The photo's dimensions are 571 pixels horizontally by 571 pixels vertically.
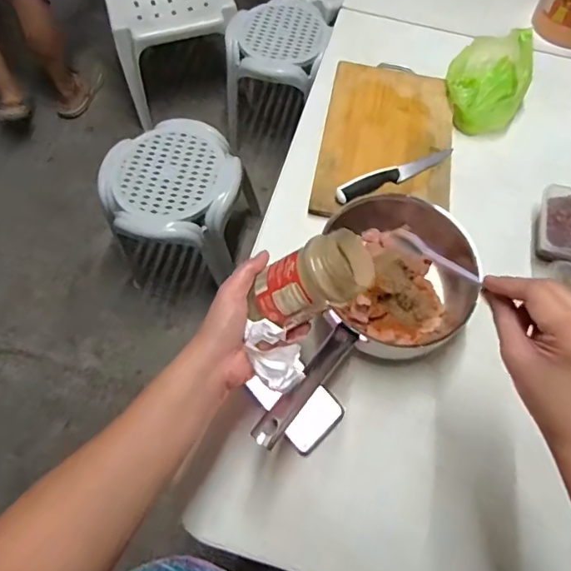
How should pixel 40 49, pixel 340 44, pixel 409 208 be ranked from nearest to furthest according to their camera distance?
1. pixel 409 208
2. pixel 340 44
3. pixel 40 49

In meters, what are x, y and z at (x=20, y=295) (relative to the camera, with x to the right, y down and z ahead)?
(-0.770, 0.007, 1.472)

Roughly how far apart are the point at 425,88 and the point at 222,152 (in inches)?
20.12

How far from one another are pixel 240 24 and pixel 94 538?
120.7 cm

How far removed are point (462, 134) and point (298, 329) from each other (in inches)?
19.92

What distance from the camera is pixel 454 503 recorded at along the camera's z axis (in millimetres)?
587

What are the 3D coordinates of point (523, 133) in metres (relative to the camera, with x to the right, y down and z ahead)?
(0.425, -0.270, 0.758)

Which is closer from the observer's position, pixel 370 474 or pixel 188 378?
pixel 188 378

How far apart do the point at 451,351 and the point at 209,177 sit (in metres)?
0.68

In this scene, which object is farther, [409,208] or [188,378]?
[409,208]

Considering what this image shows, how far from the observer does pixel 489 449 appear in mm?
591

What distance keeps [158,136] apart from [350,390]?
0.78 metres

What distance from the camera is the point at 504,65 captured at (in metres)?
0.73

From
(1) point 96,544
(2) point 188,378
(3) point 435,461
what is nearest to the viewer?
(1) point 96,544

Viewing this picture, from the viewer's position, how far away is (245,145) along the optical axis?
1539 mm

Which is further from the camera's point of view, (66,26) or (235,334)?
(66,26)

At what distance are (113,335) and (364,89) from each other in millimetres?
975

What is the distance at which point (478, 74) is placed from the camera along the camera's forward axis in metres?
0.76

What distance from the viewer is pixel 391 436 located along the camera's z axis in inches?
24.07

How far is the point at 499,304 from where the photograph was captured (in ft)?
1.14

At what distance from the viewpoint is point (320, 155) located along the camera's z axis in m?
0.72

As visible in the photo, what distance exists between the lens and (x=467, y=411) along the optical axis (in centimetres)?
60.2

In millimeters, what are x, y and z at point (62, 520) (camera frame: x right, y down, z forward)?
(-155, 159, 383)
